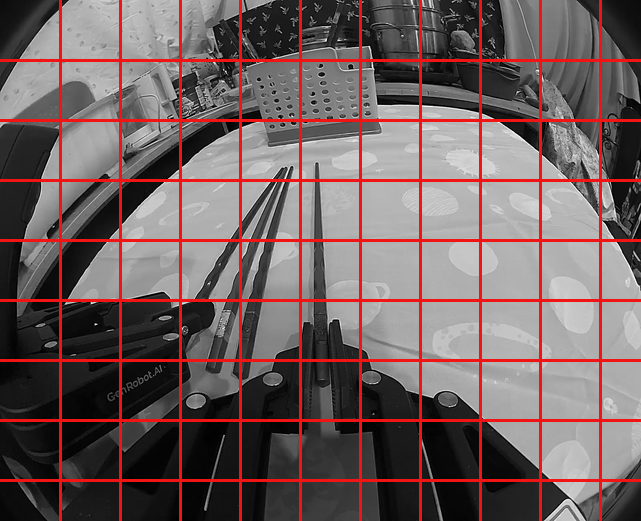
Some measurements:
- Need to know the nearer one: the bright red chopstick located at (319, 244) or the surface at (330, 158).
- The bright red chopstick located at (319, 244) is closest.
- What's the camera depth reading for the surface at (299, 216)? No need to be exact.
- The surface at (299, 216) sits about 21 cm away.
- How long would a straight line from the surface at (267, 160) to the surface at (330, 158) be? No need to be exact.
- Around 10 cm, point to point.
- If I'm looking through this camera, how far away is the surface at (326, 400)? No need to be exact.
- Approximately 10 cm.
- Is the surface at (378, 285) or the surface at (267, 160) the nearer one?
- Pretty sure it's the surface at (378, 285).
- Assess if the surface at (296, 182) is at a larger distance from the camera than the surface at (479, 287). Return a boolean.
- True
